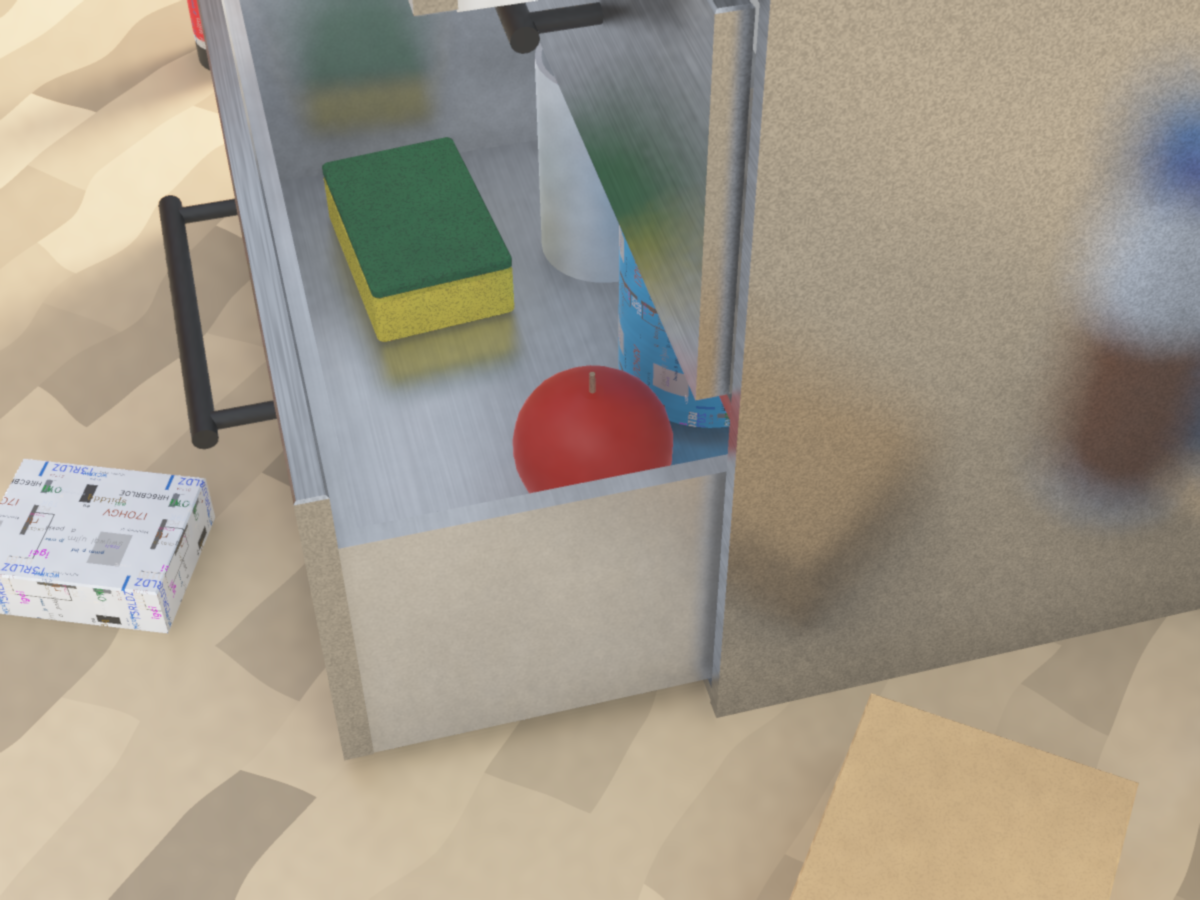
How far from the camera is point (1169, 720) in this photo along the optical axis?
70.5 centimetres

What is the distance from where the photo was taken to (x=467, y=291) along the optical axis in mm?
842

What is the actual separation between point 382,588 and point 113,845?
15.9cm

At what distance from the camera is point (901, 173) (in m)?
0.523

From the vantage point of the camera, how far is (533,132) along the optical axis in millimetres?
961

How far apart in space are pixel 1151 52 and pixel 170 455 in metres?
0.488

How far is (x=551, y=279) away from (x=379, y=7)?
16.4 cm

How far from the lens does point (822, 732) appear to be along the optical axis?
0.702 metres

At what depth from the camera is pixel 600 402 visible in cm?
72.7

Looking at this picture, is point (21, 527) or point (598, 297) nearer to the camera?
point (21, 527)

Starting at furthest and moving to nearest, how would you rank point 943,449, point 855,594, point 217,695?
1. point 217,695
2. point 855,594
3. point 943,449

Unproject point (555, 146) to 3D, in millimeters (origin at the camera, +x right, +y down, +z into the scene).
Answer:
(-21, -146, 830)

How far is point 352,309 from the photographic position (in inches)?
34.11

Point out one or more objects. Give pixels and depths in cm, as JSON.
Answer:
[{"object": "sponge", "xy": [418, 239], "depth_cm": 84.9}]

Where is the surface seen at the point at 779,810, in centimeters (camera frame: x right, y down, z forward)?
(7.0, 14.2, 67.6)

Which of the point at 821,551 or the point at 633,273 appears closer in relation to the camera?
the point at 821,551

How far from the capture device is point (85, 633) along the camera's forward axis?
0.739 metres

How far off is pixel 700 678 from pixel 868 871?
0.415ft
